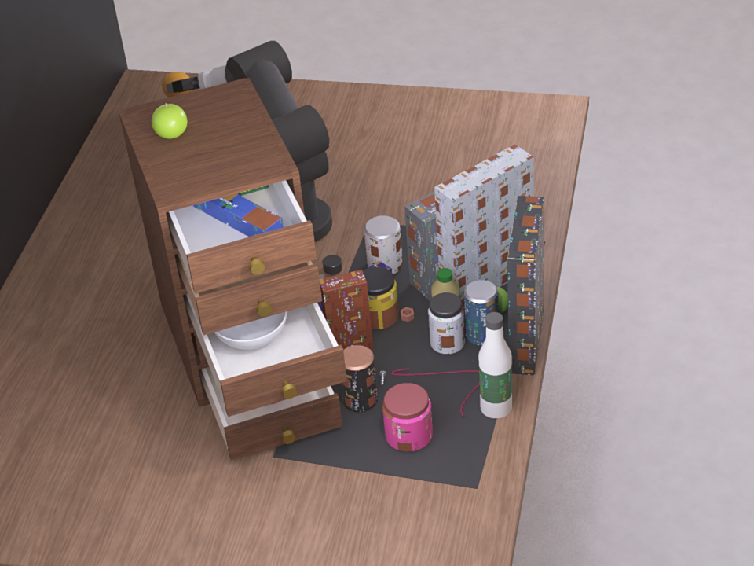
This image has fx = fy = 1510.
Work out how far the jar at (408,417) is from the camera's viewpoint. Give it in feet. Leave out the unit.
8.9
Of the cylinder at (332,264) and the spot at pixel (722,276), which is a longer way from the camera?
spot at pixel (722,276)
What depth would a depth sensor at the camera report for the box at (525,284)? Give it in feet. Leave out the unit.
9.1
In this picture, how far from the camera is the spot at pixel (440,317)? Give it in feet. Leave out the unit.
9.5
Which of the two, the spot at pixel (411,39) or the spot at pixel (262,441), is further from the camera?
spot at pixel (411,39)
